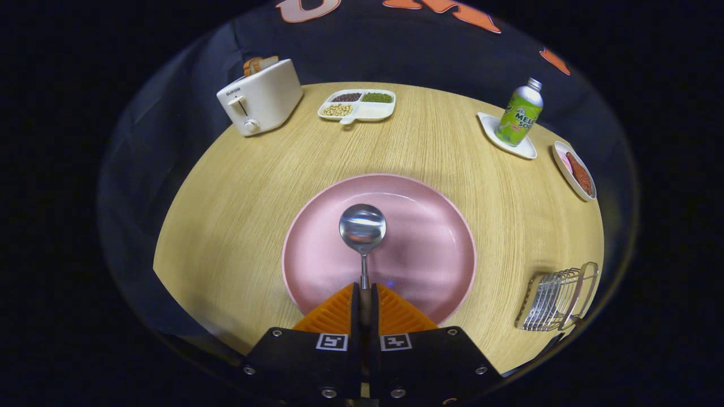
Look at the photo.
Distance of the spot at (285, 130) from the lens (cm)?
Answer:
33.1 cm
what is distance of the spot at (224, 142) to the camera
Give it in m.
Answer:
0.352 m
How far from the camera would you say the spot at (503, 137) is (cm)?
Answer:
26.9 cm
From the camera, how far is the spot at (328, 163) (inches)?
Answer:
10.8 in
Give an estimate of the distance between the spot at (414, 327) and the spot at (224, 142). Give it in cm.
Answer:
56.4 cm
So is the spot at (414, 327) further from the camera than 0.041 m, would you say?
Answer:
yep
